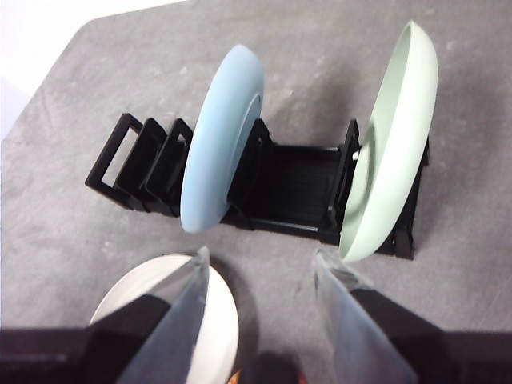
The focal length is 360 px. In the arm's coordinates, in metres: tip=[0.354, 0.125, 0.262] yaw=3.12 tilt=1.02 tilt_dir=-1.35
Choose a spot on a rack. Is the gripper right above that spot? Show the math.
Rack: pixel (288, 188)
Spot straight below the gripper: (357, 367)
Gap right in the image ≈ -0.053 m
Gap up in the image ≈ 0.196 m
Image right, in the arm's axes = (cos(yaw), sin(yaw)) = (cos(3.12), sin(3.12)) = (-1.000, 0.022)
Image up, in the arm's axes = (-sin(yaw), cos(yaw)) = (-0.022, -1.000)
Move = gap right × image right + gap up × image up = -0.053 × (-1.000, 0.022) + 0.196 × (-0.022, -1.000) = (0.049, -0.197) m
Target = tip + move = (0.354, 0.125) + (0.049, -0.197) = (0.403, -0.072) m
Length of the move = √(0.049² + (-0.197)²) = 0.203 m
Lined up (within 0.02 m)? 0.203 ≥ 0.02, so no
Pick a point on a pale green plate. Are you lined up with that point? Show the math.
Pale green plate: pixel (396, 136)
Spot straight below the gripper: (357, 367)
Gap right in the image ≈ 0.062 m
Gap up in the image ≈ 0.091 m
Image right, in the arm's axes = (cos(yaw), sin(yaw)) = (cos(3.12), sin(3.12)) = (-1.000, 0.022)
Image up, in the arm's axes = (-sin(yaw), cos(yaw)) = (-0.022, -1.000)
Move = gap right × image right + gap up × image up = 0.062 × (-1.000, 0.022) + 0.091 × (-0.022, -1.000) = (-0.064, -0.090) m
Target = tip + move = (0.354, 0.125) + (-0.064, -0.090) = (0.290, 0.035) m
Length of the move = √((-0.064)² + (-0.090)²) = 0.110 m
Lined up (within 0.02 m)? 0.110 ≥ 0.02, so no
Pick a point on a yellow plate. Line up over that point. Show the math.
Yellow plate: pixel (220, 321)
Spot straight below the gripper: (357, 367)
Gap right in the image ≈ -0.133 m
Gap up in the image ≈ 0.047 m
Image right, in the arm's axes = (cos(yaw), sin(yaw)) = (cos(3.12), sin(3.12)) = (-1.000, 0.022)
Image up, in the arm's axes = (-sin(yaw), cos(yaw)) = (-0.022, -1.000)
Move = gap right × image right + gap up × image up = -0.133 × (-1.000, 0.022) + 0.047 × (-0.022, -1.000) = (0.132, -0.050) m
Target = tip + move = (0.354, 0.125) + (0.132, -0.050) = (0.486, 0.075) m
Length of the move = √(0.132² + (-0.050)²) = 0.141 m
Lined up to begin with (within 0.02 m)? 0.141 ≥ 0.02, so no
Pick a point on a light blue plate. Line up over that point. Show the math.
Light blue plate: pixel (220, 136)
Spot straight below the gripper: (357, 367)
Gap right in the image ≈ -0.064 m
Gap up in the image ≈ 0.146 m
Image right, in the arm's axes = (cos(yaw), sin(yaw)) = (cos(3.12), sin(3.12)) = (-1.000, 0.022)
Image up, in the arm's axes = (-sin(yaw), cos(yaw)) = (-0.022, -1.000)
Move = gap right × image right + gap up × image up = -0.064 × (-1.000, 0.022) + 0.146 × (-0.022, -1.000) = (0.061, -0.147) m
Target = tip + move = (0.354, 0.125) + (0.061, -0.147) = (0.415, -0.022) m
Length of the move = √(0.061² + (-0.147)²) = 0.159 m
Lined up to begin with (within 0.02 m)? 0.159 ≥ 0.02, so no
